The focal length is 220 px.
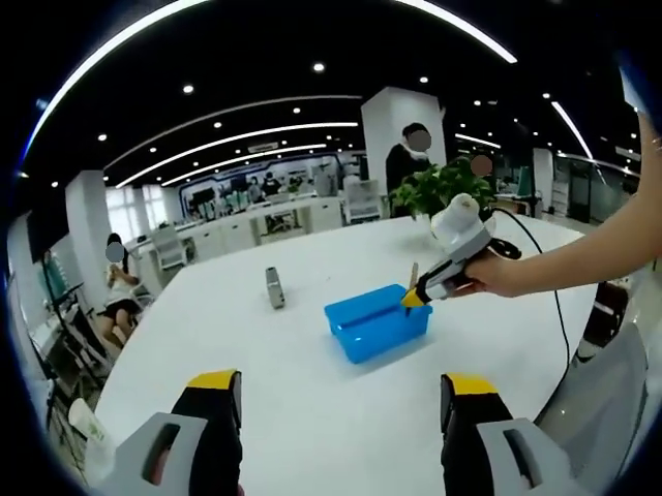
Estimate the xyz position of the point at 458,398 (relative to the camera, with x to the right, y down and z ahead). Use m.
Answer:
(0.053, 0.059, 0.077)

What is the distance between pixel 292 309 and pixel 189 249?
9.140 ft

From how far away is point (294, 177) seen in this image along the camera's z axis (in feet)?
17.213

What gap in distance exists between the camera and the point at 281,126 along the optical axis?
3.936 metres

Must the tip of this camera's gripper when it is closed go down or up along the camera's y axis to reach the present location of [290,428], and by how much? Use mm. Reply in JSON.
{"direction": "down", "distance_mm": 154}

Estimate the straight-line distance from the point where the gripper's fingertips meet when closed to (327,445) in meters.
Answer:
0.183

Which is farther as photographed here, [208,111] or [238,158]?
[238,158]

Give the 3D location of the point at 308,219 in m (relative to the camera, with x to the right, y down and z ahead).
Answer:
(-0.467, -0.669, 2.889)

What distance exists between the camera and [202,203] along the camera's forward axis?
462.4 centimetres

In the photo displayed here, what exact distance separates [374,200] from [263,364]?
2.892 metres

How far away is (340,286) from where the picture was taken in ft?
1.905

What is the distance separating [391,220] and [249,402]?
46.39 inches

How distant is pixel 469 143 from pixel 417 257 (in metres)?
5.493

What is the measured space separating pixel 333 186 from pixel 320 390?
3482 millimetres

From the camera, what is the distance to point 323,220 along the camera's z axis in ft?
9.162

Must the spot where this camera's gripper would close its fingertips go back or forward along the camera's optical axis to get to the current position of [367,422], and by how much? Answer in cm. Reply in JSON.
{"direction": "forward", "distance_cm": 11.6}

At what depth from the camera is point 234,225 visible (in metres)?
2.421

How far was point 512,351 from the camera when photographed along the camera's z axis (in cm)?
27.6

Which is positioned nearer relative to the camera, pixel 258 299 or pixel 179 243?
pixel 258 299

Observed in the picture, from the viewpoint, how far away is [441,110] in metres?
2.780

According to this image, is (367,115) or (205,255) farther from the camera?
(367,115)

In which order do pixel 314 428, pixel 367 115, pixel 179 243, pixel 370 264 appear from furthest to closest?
pixel 367 115, pixel 179 243, pixel 370 264, pixel 314 428

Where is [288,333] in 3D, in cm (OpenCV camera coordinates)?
(-11.2, 13.2, 42.2)

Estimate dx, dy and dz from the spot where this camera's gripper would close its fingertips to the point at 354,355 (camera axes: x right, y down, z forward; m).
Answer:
(0.014, 0.078, 0.207)

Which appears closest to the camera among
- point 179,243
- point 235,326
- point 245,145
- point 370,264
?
point 235,326

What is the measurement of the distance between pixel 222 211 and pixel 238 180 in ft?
2.952

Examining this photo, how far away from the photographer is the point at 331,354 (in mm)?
357
